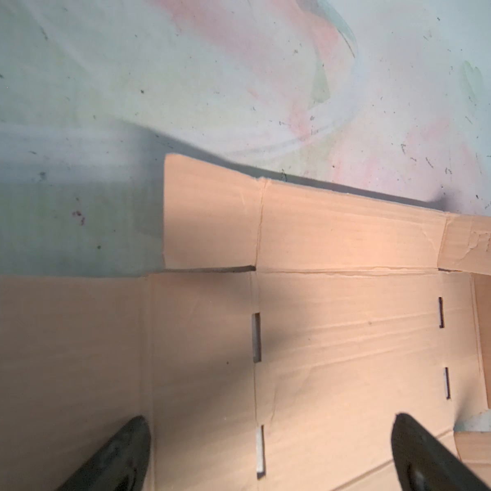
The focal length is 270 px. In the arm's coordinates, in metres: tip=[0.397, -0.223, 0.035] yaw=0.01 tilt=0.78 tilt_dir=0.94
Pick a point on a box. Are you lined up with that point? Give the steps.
Box: pixel (334, 311)
Spot straight below the gripper: (237, 407)
Gap right in the image ≈ 0.053 m
Gap up in the image ≈ 0.035 m
Image right, in the arm's axes = (cos(yaw), sin(yaw)) = (cos(0.01), sin(0.01)) = (1.000, 0.010)
Image up, in the arm's axes = (-sin(yaw), cos(yaw)) = (-0.010, 1.000)
Move = gap right · image right + gap up · image up = 0.053 · (1.000, 0.010) + 0.035 · (-0.010, 1.000) = (0.053, 0.036) m
Target = tip + move = (0.397, -0.223) + (0.053, 0.036) = (0.450, -0.187) m
Length of the move = √(0.053² + 0.036²) = 0.064 m
Lined up (within 0.02 m)? 0.064 ≥ 0.02, so no
